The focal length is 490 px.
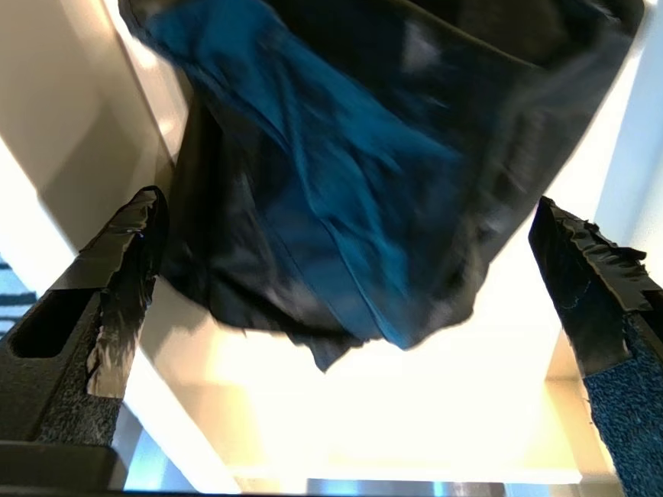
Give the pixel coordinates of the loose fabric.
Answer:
[349,118]

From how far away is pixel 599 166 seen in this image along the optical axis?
0.228 metres

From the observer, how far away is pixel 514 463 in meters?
0.315

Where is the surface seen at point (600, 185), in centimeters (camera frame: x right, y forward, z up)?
(12.6, 23.6, 3.0)

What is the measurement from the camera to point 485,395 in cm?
35.1

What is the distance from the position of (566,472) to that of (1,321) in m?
0.869

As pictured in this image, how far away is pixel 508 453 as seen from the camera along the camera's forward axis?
320mm

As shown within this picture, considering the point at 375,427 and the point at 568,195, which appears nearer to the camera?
the point at 568,195

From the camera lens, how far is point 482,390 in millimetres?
354

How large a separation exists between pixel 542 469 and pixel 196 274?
0.886ft

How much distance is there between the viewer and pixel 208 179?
13.7 centimetres

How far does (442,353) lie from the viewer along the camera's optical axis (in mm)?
343

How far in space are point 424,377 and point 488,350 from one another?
53 mm

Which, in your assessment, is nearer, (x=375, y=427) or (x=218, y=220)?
(x=218, y=220)

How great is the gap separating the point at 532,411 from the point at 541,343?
0.160 ft

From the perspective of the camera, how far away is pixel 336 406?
0.351 meters

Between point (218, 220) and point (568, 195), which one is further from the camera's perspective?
point (568, 195)

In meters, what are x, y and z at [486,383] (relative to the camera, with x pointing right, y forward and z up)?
(0.110, 0.358, -0.096)
